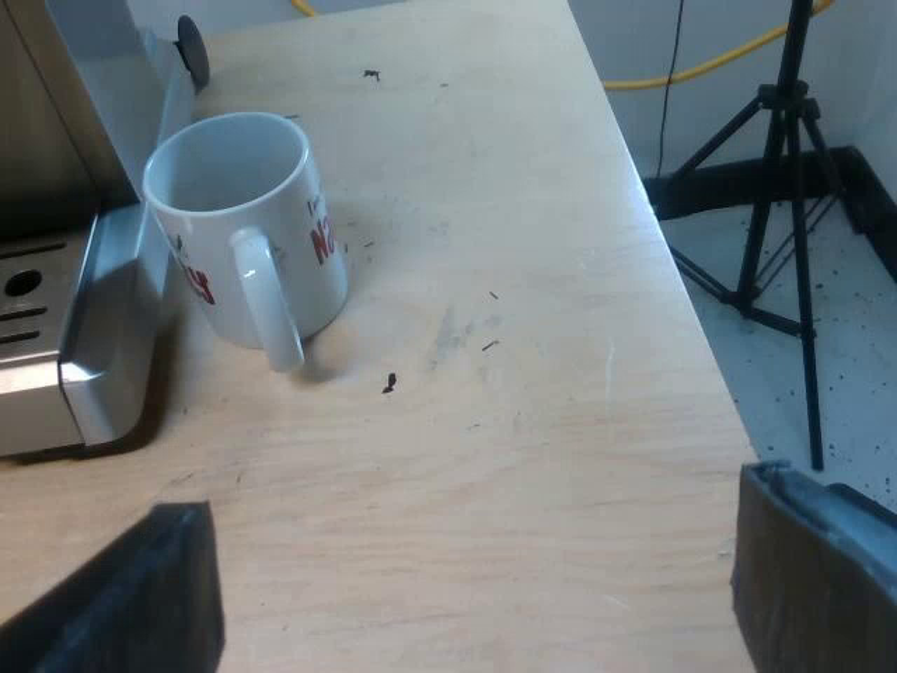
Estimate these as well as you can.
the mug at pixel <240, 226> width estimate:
0.078 meters.
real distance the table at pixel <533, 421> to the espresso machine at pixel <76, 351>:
0.216 meters.
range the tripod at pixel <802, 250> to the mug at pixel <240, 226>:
0.991 meters.
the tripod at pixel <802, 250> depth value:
1.199 meters.
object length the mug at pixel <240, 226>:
0.123 meters.
